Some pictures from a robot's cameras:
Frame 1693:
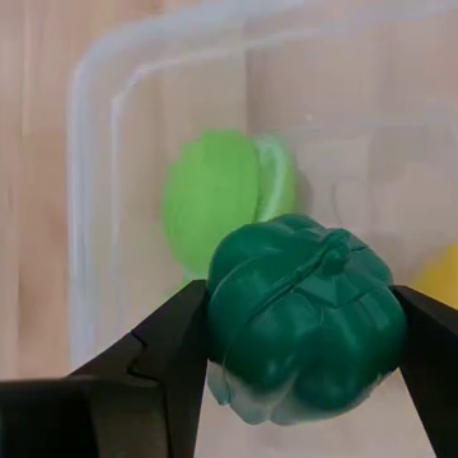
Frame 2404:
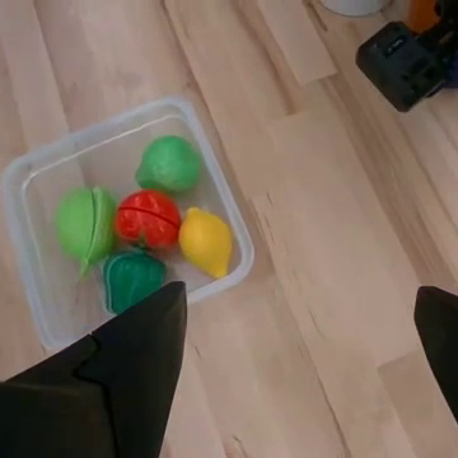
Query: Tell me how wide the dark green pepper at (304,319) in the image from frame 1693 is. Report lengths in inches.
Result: 1.7 inches
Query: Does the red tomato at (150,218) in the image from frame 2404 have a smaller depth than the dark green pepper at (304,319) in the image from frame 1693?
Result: No
